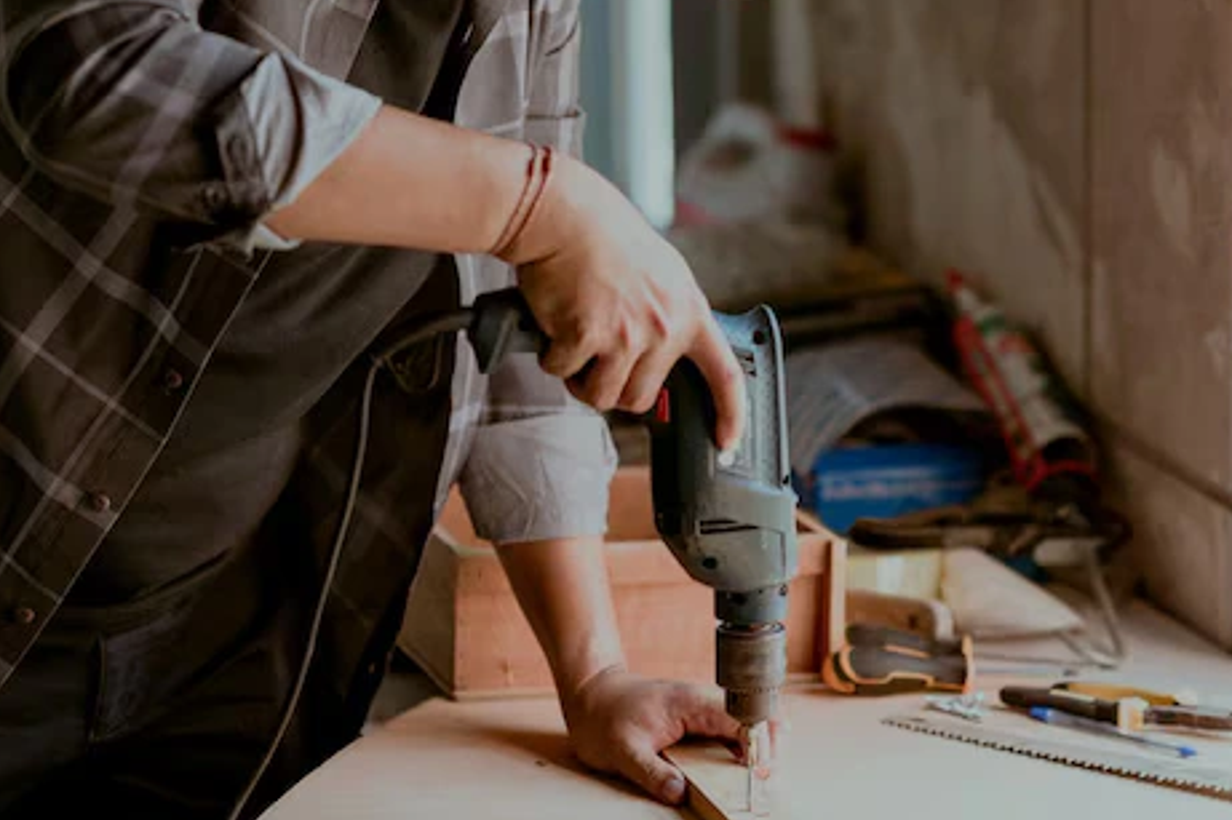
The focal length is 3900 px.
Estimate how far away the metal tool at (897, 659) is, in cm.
261.4
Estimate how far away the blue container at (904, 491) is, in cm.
305.8
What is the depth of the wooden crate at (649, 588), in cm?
264.3
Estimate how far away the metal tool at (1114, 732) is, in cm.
253.8
